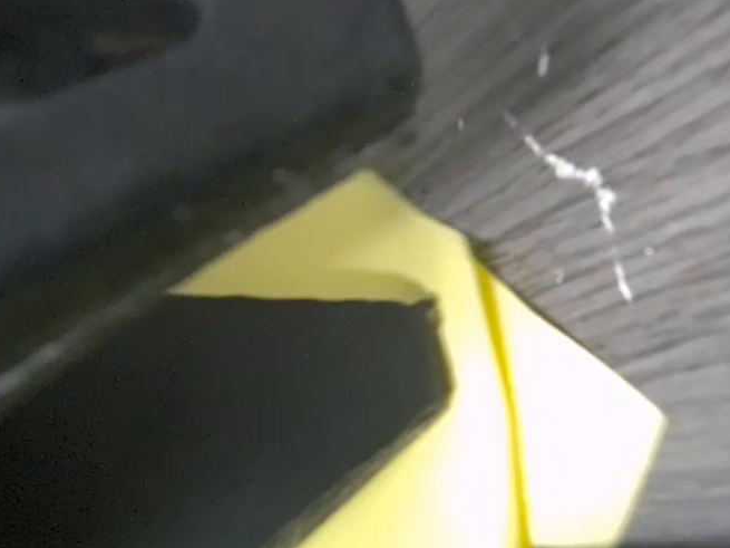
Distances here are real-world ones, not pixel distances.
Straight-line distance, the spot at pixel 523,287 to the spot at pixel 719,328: 3.0 cm.
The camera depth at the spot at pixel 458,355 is 10.4 cm.
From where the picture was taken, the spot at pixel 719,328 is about 6.9 cm away.
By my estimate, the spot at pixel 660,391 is 7.5 cm from the camera.
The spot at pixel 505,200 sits 9.8 cm from the camera.
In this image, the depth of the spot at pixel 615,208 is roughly 8.1 cm.
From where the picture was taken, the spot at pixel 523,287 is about 9.5 cm away.
